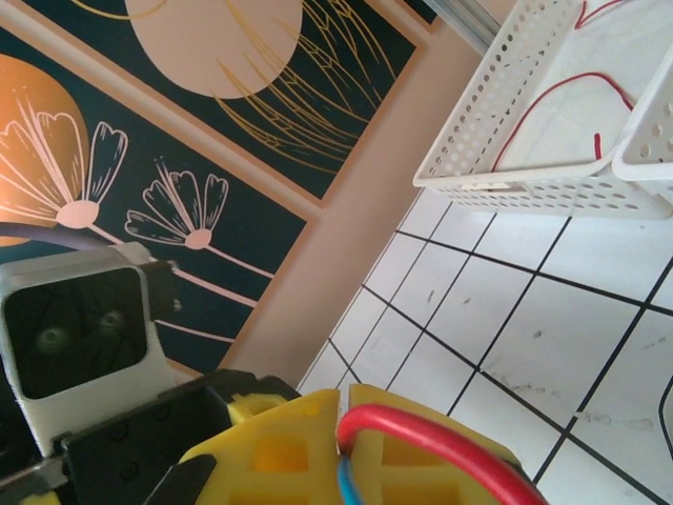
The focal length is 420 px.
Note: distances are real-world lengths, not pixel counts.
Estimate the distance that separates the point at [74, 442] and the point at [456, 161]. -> Approx. 46.6 centimeters.
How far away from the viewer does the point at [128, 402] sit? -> Approx. 15.6 centimeters.
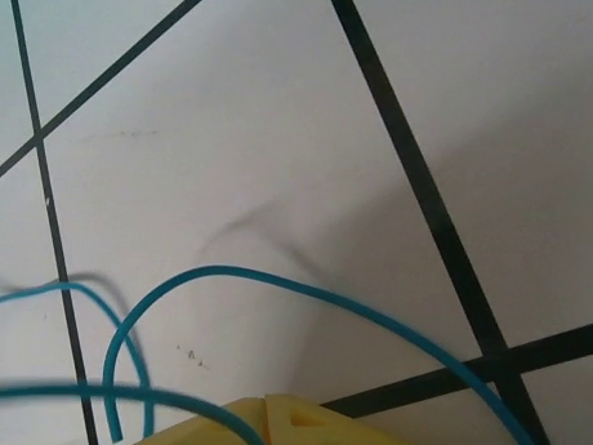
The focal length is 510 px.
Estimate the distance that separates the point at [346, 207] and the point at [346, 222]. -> Approx. 0.3 centimeters.
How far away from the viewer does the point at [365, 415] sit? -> Approx. 9.0 centimeters.
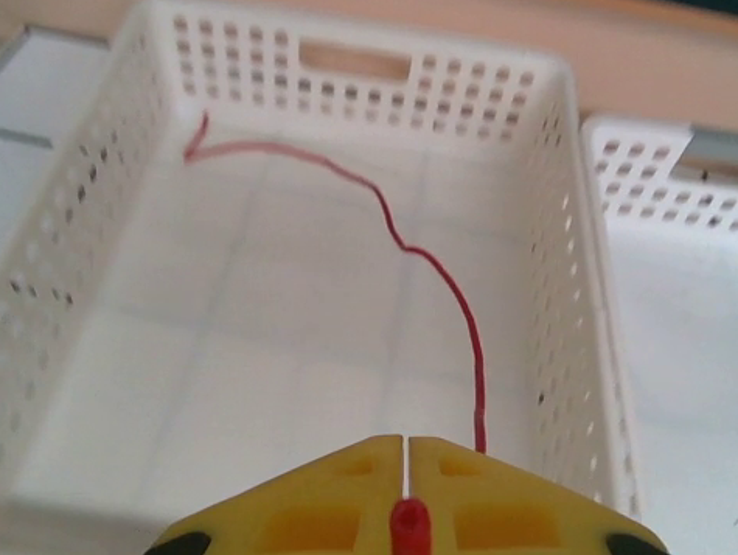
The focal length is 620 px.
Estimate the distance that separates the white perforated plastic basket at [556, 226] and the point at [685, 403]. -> Approx. 12.0 centimeters.
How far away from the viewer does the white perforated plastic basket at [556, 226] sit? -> Approx. 32.2 centimeters.
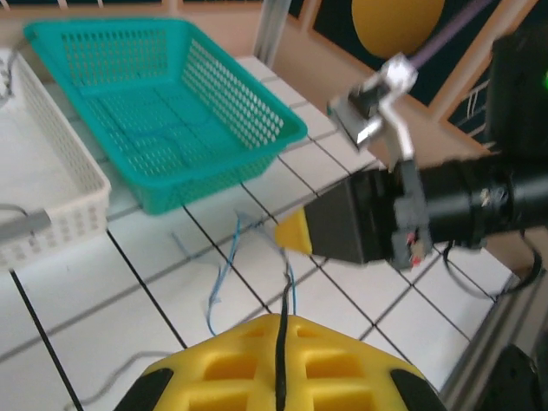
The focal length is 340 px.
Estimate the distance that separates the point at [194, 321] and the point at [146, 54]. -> Approx. 47.0 centimeters.
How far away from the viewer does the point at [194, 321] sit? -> Approx. 36.8 centimeters.
